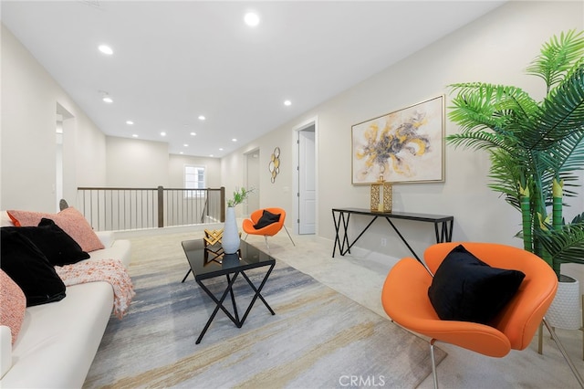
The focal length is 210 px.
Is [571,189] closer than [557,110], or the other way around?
[557,110]

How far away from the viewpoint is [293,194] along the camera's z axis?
4844 mm

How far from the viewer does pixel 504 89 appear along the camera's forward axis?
1.33 metres

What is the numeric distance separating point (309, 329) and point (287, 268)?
3.85 ft

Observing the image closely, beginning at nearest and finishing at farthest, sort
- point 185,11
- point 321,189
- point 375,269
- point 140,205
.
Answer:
point 185,11
point 375,269
point 321,189
point 140,205

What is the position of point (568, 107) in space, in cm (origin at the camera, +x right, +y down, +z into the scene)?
(143, -45, 110)

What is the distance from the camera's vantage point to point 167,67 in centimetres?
280

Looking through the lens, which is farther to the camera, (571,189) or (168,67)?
(168,67)

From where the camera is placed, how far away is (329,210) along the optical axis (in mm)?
3889

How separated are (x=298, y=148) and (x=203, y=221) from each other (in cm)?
499

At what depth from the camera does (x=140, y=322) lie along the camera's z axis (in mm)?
1641

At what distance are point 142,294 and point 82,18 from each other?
2696 mm

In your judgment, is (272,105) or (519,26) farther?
(272,105)

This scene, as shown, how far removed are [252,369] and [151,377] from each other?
0.55 meters

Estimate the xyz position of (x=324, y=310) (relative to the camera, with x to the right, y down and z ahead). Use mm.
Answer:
(273, 981, 1791)

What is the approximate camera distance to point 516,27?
1.87m

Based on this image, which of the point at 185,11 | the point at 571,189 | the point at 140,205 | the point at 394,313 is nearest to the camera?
the point at 394,313

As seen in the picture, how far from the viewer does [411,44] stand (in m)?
2.41

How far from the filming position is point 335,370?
1.21 metres

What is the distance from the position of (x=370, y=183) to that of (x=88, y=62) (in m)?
4.03

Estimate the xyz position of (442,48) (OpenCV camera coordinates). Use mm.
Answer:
(1656, -1605, 2344)

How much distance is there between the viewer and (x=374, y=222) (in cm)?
308

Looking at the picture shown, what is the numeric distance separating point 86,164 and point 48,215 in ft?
11.9
